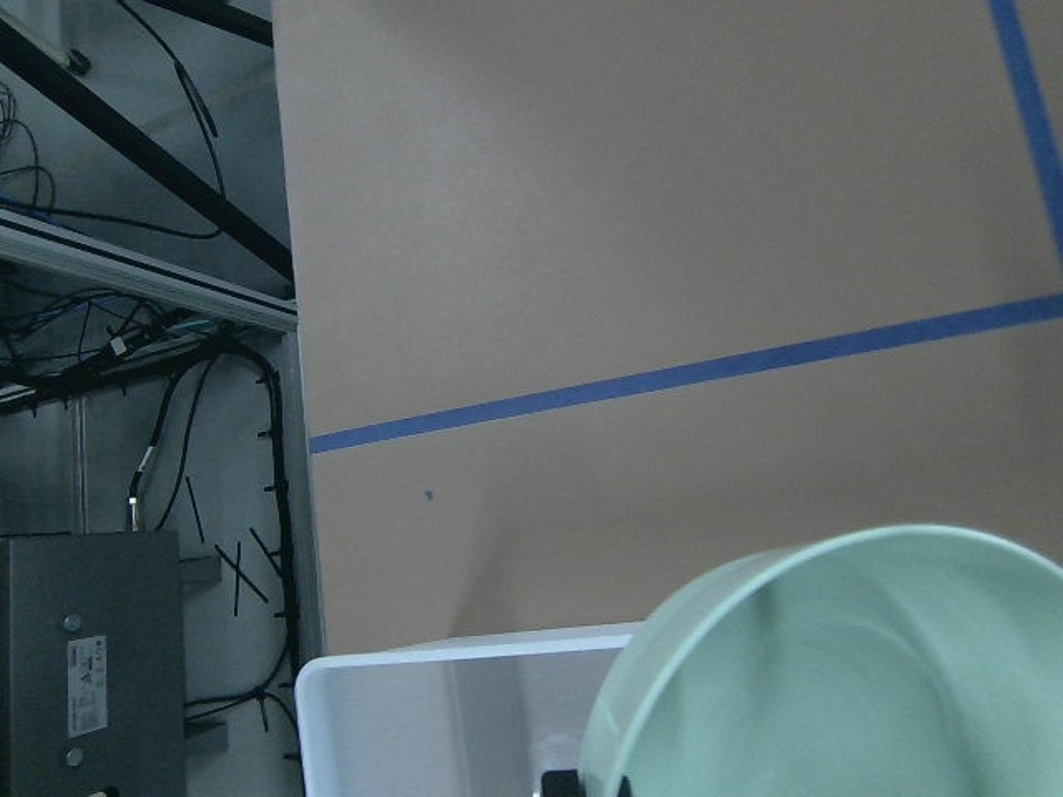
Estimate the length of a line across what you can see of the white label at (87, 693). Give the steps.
Physical size ≈ 13.5 cm
Opposite edges: (86, 638), (88, 731)
Apparent size = sqrt((88 - 86)^2 + (731 - 638)^2) = 93 px
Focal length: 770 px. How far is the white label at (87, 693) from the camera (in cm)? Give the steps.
Depth = focal length * physical size / apparent size = 770 * 13.5 / 93 = 111.8 cm
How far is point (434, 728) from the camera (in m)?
0.406
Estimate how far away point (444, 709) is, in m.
0.405
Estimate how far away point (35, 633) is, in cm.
109.0
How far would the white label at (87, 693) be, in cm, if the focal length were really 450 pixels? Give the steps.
Depth = focal length * physical size / apparent size = 450 * 13.5 / 93 = 65.3 cm
